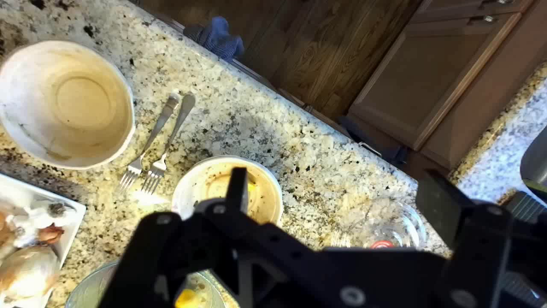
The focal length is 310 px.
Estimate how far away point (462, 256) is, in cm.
8.4
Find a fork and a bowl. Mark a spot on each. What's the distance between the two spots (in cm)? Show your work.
Fork: pixel (158, 168), depth ≈ 59.5 cm
Bowl: pixel (67, 118), depth ≈ 54.5 cm
Offset in the image plane ≈ 16.6 cm
Depth offset = 59.5 - 54.5 = 5.0 cm
Total distance = √(offset in the image plane² + depth offset²) = √(16.6² + 5.0²) = 17.3 cm
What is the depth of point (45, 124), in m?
0.534
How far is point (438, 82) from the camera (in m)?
0.944
